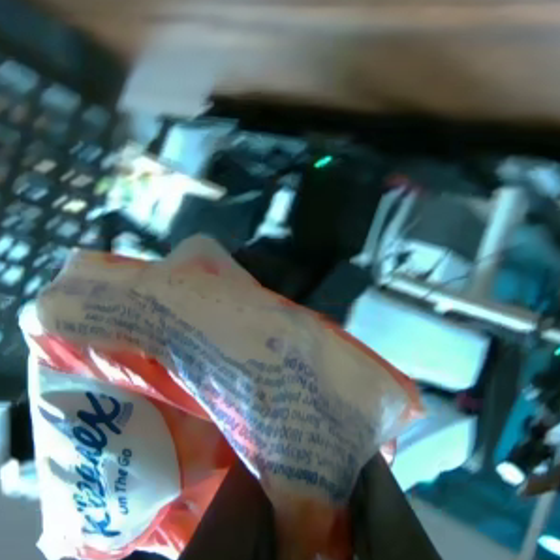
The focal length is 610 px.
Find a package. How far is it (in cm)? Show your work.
Position in the image: (198, 376)
Opposite edges: (31, 391), (410, 419)
Apparent size = sqrt((410 - 31)**2 + (419 - 391)**2) = 380 px
Actual size ~ 5.9 cm
Depth = focal length * actual size / apparent size = 610 * 5.9 / 380 = 9.5 cm
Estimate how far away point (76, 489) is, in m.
0.10
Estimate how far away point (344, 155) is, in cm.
39.1
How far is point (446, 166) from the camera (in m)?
0.35
